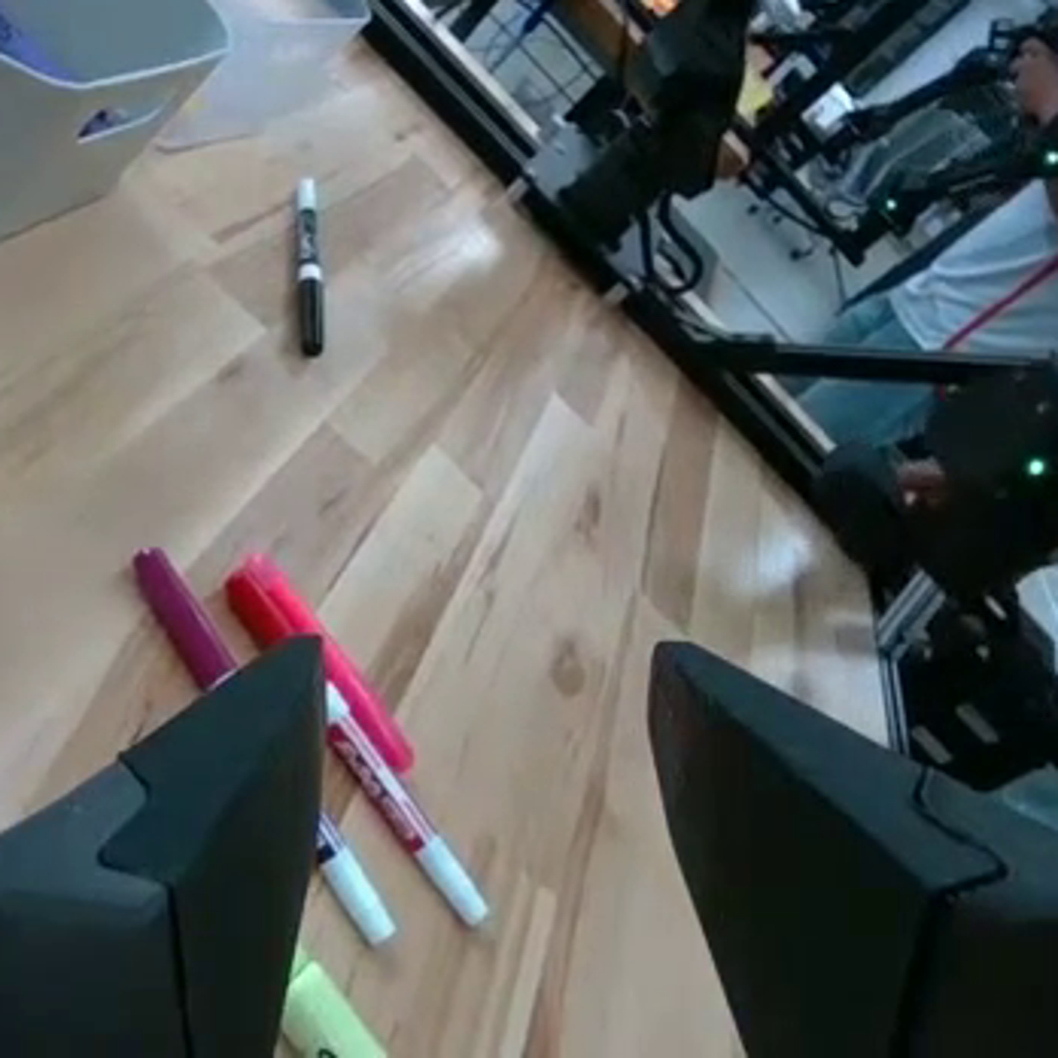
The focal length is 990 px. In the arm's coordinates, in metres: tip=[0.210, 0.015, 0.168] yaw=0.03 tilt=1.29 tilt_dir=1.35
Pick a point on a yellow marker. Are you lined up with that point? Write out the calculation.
Yellow marker: at (320, 1013)
Where the gripper would land, going straight down: left of the image
Gap right in the image ≈ 0.090 m
Gap up in the image ≈ 0.040 m
Image right, in the arm's axes = (cos(yaw), sin(yaw)) = (cos(0.03), sin(0.03)) = (1.000, 0.030)
Image up, in the arm's axes = (-sin(yaw), cos(yaw)) = (-0.030, 1.000)
Move = gap right · image right + gap up · image up = 0.090 · (1.000, 0.030) + 0.040 · (-0.030, 1.000) = (0.089, 0.043) m
New position = tip + move = (0.210, 0.015) + (0.089, 0.043) = (0.299, 0.058) m
Length of the move = √(0.089² + 0.043²) = 0.099 m
Lined up (within 0.02 m)? 0.099 ≥ 0.02, so no
